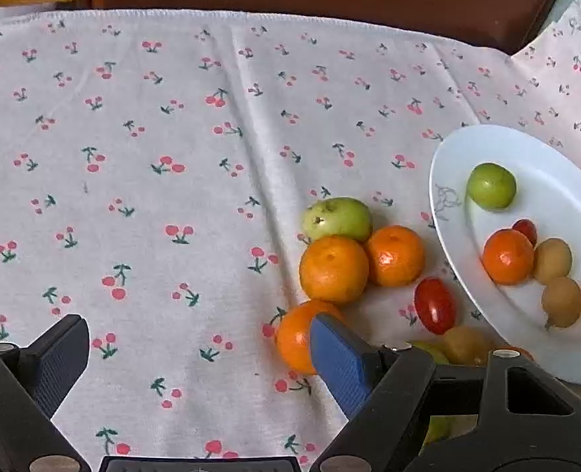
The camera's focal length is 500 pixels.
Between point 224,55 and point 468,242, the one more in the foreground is point 468,242.
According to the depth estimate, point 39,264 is 210 millimeters from the camera.
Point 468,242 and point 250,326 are 143 millimeters apart.
